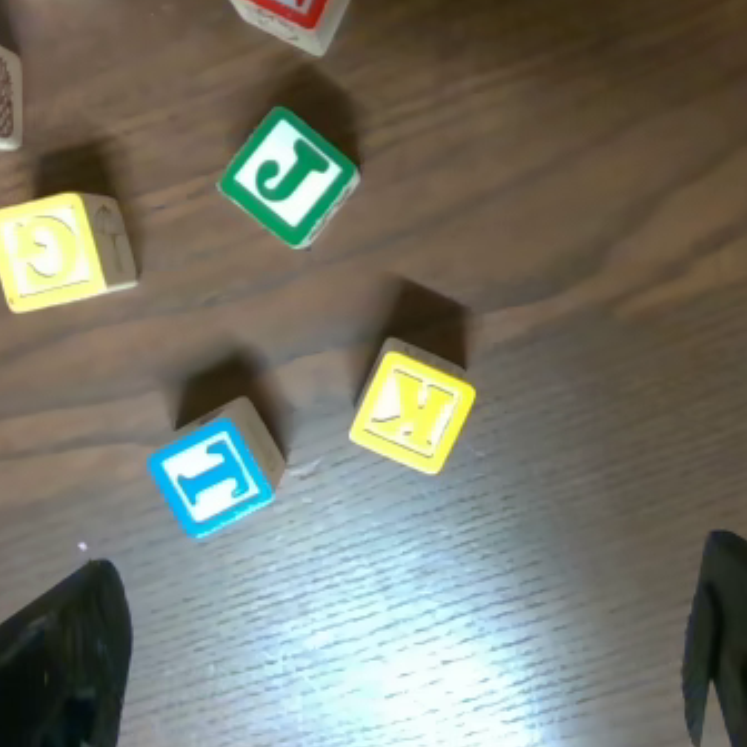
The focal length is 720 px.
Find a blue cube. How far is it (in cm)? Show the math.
Position in the image: (218, 481)
Endpoints: (165, 498), (272, 440)
Span in the image = √((272 - 165)² + (498 - 440)²) = 122 px
Real span ≈ 3.8 cm
Depth = focal length · real span / span in the image = 720 · 3.8 / 122 = 22.4 cm
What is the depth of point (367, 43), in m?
0.231
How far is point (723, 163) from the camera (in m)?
0.237
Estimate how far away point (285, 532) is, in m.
0.255
